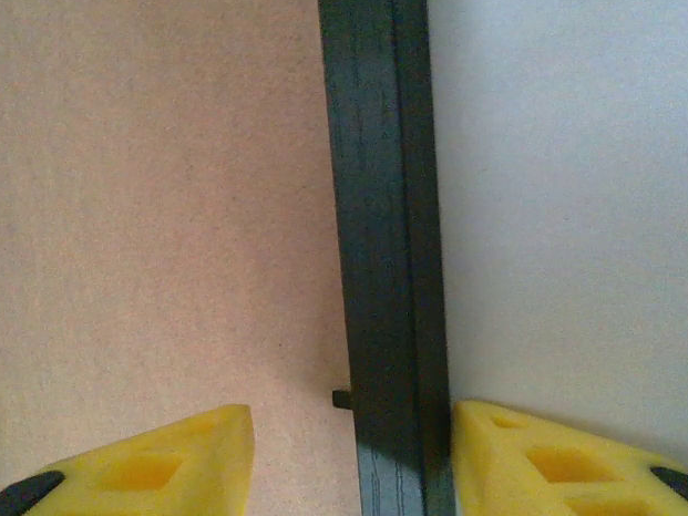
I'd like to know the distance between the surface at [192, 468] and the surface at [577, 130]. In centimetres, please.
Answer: about 8.0 cm
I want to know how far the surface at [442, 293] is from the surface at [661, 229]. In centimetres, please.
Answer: about 3.6 cm
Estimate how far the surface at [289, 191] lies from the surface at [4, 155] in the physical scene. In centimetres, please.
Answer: about 16.4 cm
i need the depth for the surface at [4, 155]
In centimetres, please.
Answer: about 19.1 cm
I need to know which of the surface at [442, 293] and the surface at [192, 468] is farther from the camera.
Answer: the surface at [442, 293]
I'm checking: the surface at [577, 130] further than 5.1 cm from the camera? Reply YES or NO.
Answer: YES
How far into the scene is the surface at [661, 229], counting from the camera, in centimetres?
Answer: about 6.7 cm
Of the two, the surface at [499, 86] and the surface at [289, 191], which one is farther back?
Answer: the surface at [289, 191]
